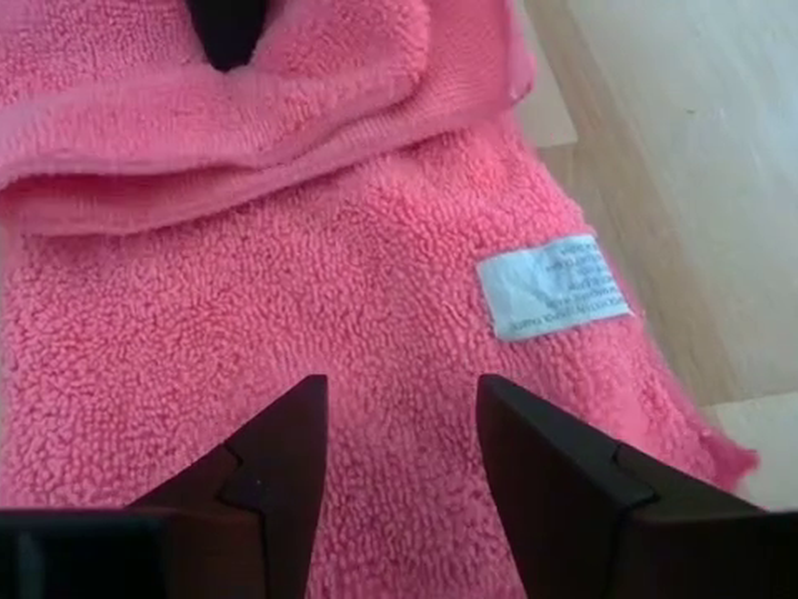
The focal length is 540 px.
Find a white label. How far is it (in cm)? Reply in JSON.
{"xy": [552, 283], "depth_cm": 11.6}
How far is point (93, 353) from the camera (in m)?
0.122
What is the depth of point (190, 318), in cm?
12.5
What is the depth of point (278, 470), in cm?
6.7
